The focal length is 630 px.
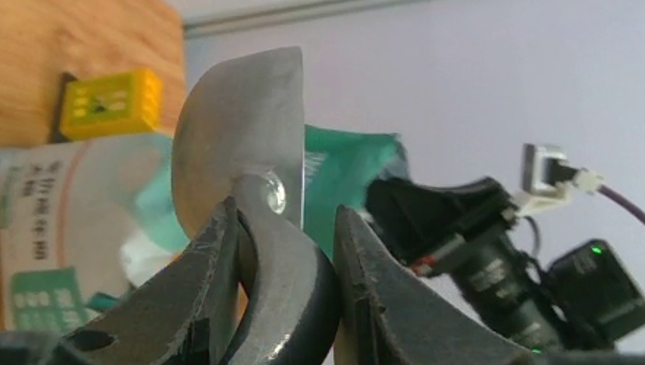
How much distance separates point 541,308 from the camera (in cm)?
52.5

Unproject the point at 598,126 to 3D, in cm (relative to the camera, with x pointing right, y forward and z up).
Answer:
(42.4, 98.2, 8.8)

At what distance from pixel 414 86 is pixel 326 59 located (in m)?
0.16

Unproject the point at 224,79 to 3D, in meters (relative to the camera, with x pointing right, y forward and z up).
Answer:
(-0.030, 0.191, 0.032)

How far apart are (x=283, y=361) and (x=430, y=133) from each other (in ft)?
3.12

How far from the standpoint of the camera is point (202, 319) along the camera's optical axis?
0.08m

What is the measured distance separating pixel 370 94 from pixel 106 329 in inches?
39.30

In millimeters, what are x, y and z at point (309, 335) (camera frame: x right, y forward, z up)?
(-2, 111, -26)

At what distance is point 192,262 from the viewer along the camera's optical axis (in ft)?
0.34

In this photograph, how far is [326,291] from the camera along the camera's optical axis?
0.12 meters

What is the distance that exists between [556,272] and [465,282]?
0.07 metres

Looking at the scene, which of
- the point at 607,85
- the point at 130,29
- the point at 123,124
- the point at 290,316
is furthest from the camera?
the point at 607,85

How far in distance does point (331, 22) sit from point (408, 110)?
204 millimetres

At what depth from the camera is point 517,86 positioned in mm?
1010

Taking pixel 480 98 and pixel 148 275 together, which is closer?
pixel 148 275

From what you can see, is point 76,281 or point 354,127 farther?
point 354,127

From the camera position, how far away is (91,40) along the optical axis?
2.514 ft

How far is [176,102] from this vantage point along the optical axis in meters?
1.02

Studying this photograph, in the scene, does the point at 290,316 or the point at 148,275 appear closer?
the point at 290,316

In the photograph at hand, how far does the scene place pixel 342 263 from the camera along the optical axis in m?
0.13

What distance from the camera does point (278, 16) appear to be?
1079mm

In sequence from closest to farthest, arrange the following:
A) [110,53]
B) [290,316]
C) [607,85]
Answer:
[290,316] < [110,53] < [607,85]

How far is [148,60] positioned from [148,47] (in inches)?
0.83
